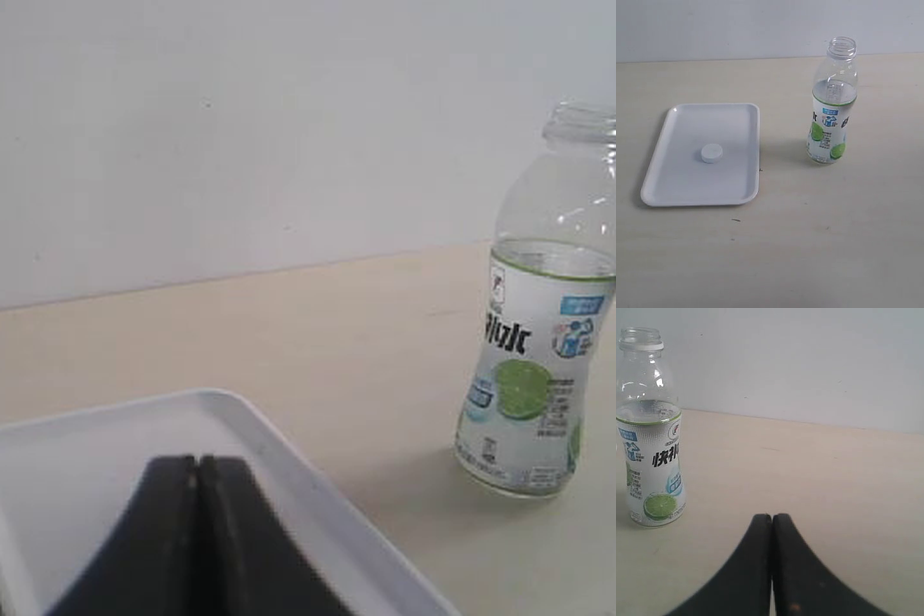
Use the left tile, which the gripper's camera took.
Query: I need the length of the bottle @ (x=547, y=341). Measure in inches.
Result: I'd say 8.7 in.
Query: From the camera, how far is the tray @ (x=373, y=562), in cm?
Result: 43.7 cm from the camera.
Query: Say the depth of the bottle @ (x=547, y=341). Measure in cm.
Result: Around 46.9 cm.
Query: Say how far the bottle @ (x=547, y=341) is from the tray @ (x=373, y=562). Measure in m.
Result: Roughly 0.154 m in a straight line.
